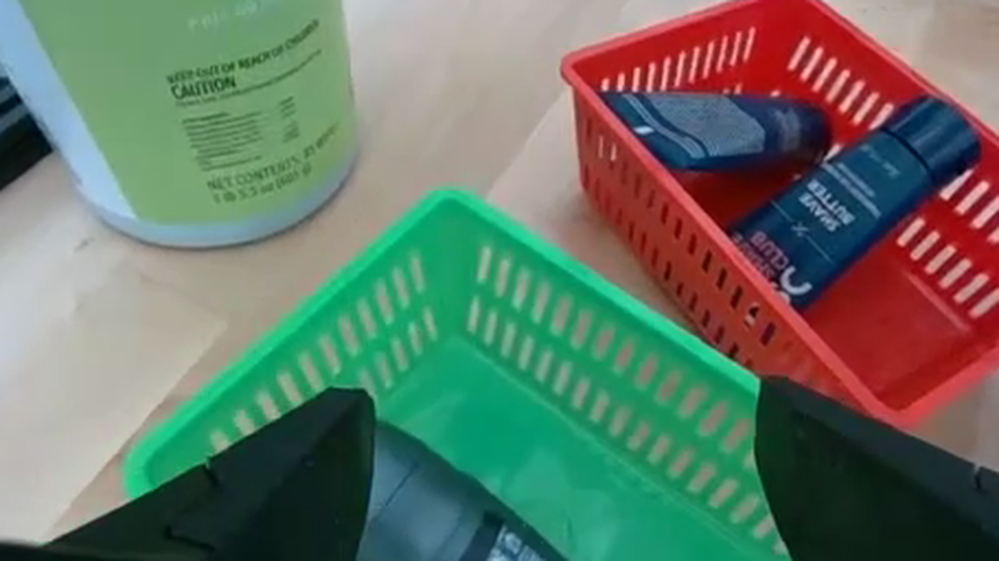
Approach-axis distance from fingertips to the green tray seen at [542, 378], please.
Around 108 mm
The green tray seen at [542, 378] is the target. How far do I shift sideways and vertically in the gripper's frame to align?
Right by 4 mm; down by 54 mm
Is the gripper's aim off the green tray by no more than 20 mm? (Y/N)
N
